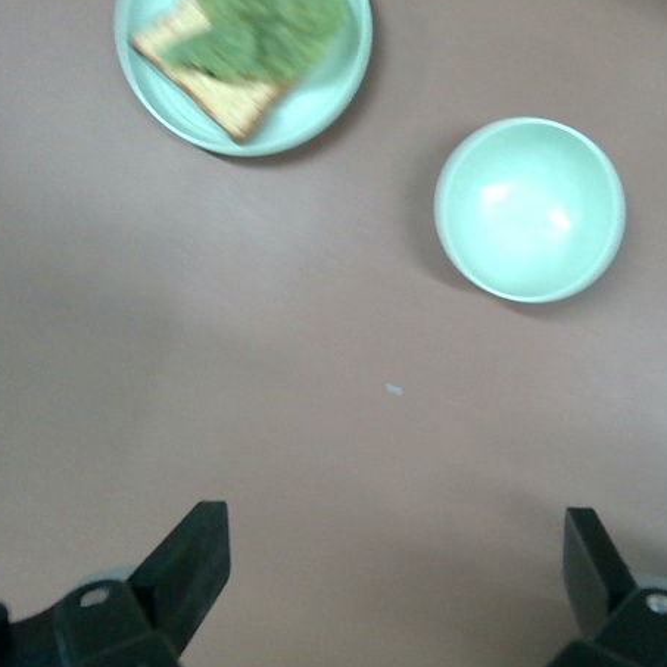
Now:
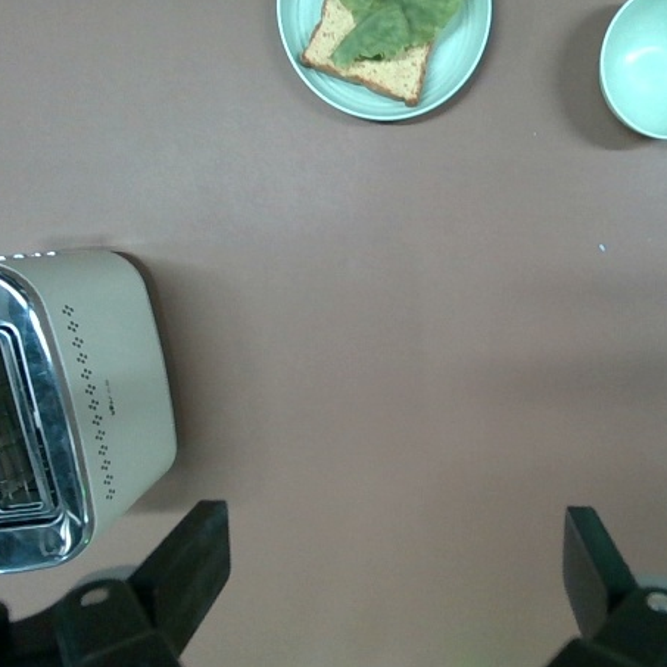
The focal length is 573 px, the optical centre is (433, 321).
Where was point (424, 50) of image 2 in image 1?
[270, 89]
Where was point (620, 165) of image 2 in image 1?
[446, 303]
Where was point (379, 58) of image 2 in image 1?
[211, 73]
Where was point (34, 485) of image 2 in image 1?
out of view
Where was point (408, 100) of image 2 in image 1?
[231, 134]
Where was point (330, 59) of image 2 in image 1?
[161, 55]
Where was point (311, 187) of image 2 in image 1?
[94, 184]
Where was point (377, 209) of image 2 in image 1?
[157, 239]
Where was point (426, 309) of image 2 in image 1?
[164, 375]
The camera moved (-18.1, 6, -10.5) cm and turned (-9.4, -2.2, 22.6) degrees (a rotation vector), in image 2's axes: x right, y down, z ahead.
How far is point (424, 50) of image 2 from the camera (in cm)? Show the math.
Same point in image 1: (270, 89)
Lens distortion: small
Without the rotation = (270, 89) rotated by (9.4, 2.2, -22.6) degrees = (182, 62)
Parallax in x = 182 - 424 = -242 px
Pixels from centre = 182 - 433 = -251 px
Depth = (focal length * move right - pixels from centre * move ahead) / parallax = (573 * (-18.1) - (-251) * (-10.5)) / (-242) = (-10371.3 - 2635.5) / (-242) = -13006.8 / (-242) = 53.7 cm
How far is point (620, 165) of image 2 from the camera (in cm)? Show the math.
Same point in image 1: (446, 303)
Lens distortion: small
Without the rotation = (446, 303) rotated by (9.4, 2.2, -22.6) degrees = (441, 202)
Parallax in x = 441 - 620 = -179 px
Pixels from centre = 441 - 433 = 8 px
Depth = (focal length * move right - pixels from centre * move ahead) / parallax = (573 * (-18.1) - 8 * (-10.5)) / (-179) = (-10371.3 - (-84)) / (-179) = -10287.3 / (-179) = 57.5 cm
